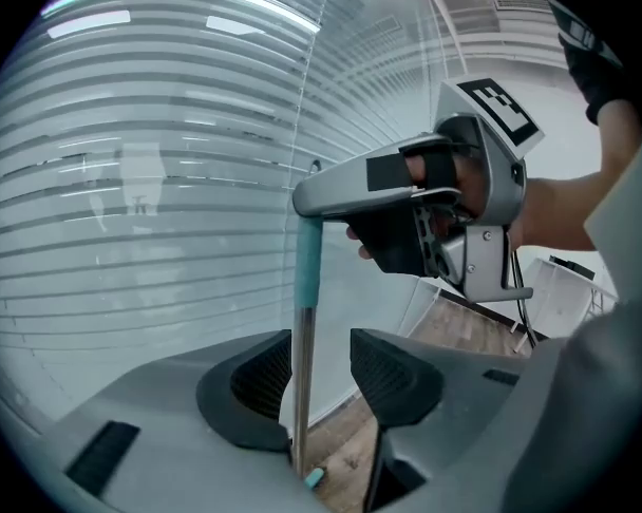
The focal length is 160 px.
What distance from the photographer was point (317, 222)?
10.9cm

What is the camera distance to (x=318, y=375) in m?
0.341

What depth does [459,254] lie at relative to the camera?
3.30 inches

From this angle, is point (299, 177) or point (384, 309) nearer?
point (299, 177)

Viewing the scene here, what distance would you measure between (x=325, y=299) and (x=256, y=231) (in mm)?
163

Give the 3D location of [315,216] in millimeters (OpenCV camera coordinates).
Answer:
(-4, -27, 106)

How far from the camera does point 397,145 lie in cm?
7.2

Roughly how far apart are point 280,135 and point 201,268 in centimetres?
15.4

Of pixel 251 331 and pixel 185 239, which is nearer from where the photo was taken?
pixel 185 239

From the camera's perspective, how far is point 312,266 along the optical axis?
112 millimetres

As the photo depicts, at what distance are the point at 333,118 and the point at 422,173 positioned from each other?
0.542ft

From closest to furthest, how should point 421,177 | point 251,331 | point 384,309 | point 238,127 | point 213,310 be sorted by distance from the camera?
point 421,177 < point 238,127 < point 213,310 < point 251,331 < point 384,309

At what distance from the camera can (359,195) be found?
8.2cm

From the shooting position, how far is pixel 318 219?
10.8cm

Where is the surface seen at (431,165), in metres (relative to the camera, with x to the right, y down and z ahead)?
(0.061, -0.050, 0.070)

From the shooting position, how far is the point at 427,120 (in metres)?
0.317

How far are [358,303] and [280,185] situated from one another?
0.933ft

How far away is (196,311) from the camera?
138 millimetres

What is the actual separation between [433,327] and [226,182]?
1.468 metres

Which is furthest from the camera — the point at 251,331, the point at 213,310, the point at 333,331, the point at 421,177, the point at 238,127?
the point at 333,331

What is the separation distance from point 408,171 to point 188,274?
0.189m

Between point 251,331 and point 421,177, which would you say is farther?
point 251,331

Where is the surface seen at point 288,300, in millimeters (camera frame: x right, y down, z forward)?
(-44, 61, 214)
